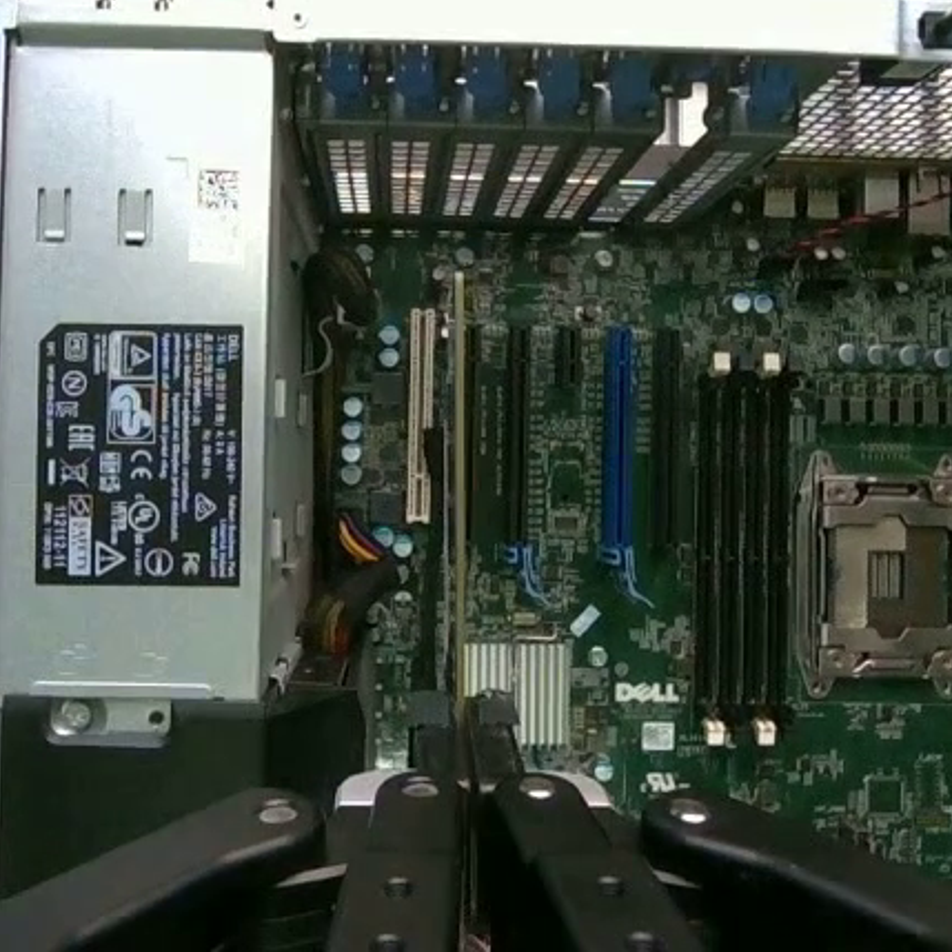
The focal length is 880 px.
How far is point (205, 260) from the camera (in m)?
0.22
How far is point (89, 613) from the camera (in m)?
0.21
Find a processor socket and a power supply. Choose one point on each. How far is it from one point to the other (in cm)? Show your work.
Processor socket: pixel (879, 562), depth: about 36.3 cm
Power supply: pixel (134, 464), depth: about 21.4 cm
Difference in the image plane: about 26.7 cm
Depth difference = 36.3 - 21.4 = 14.9 cm
Distance = sqrt(difference in the image plane^2 + depth difference^2) = sqrt(26.7^2 + 14.9^2) = 30.6 cm
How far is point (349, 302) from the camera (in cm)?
29.9
